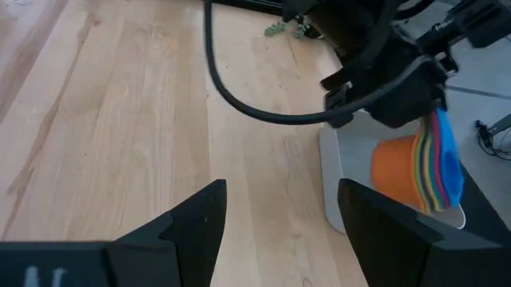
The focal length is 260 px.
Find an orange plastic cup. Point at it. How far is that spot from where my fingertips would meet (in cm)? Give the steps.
Where the fingertips would meet: pixel (281, 189), depth ≈ 10.9 cm
Orange plastic cup: pixel (393, 168), depth ≈ 29.3 cm
Ahead = object depth - fingertip depth = 29.3 - 10.9 = 18.4 cm
Right of the fingertips ≈ 14.6 cm
Down from the fingertips ≈ 0.8 cm
Total distance = √(ahead² + right² + down²) = √(18.4² + 14.6² + 0.8²) = 23.5 cm
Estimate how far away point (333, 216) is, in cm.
33.9
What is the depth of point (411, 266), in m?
0.063
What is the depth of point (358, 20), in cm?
22.1
